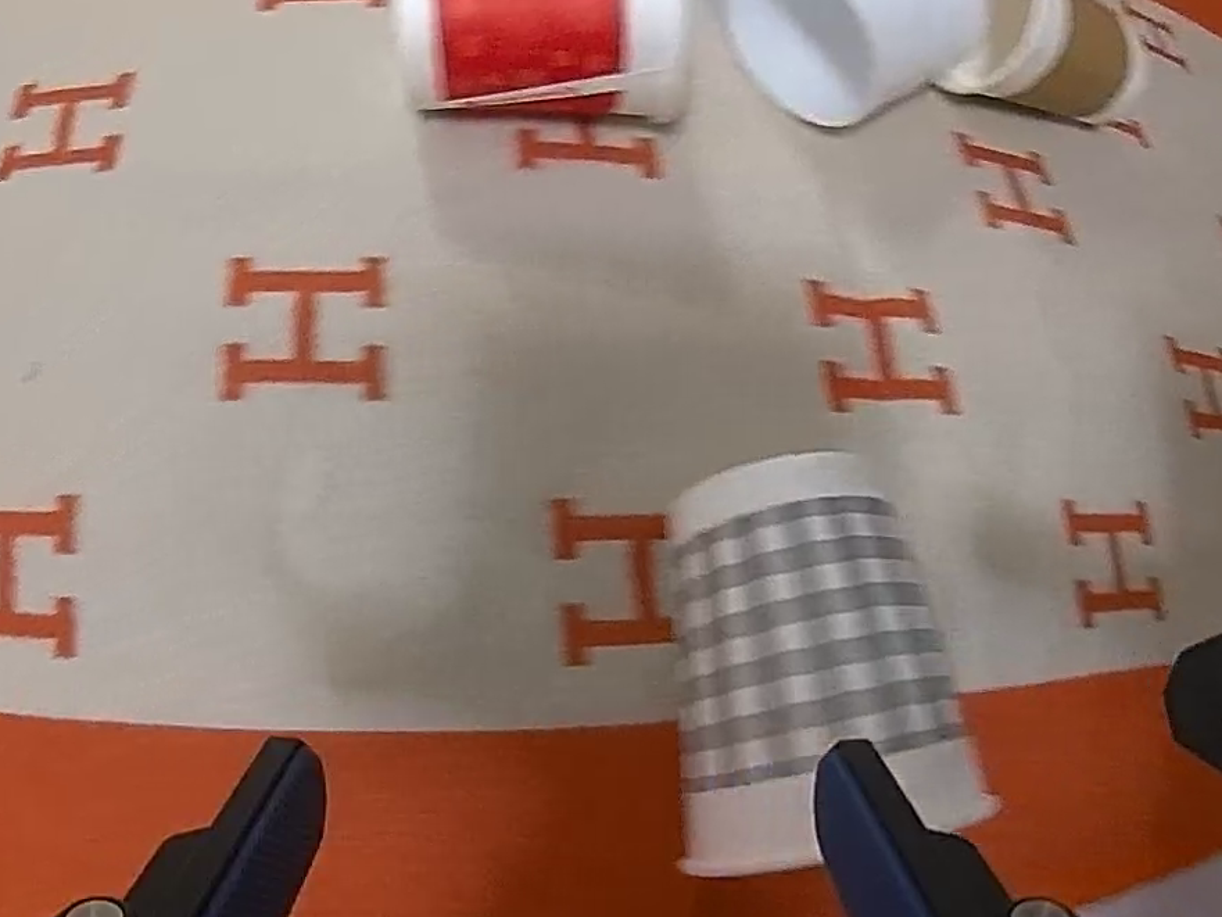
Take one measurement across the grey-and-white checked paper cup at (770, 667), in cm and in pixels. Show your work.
Actual size ≈ 6.2 cm
Edge pixels: (677, 691), (938, 626)
Size in the image = sqrt((938 - 677)^2 + (691 - 626)^2) = 269 px
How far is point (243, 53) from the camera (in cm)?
25.0
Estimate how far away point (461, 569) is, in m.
0.225
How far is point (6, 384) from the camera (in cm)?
21.2
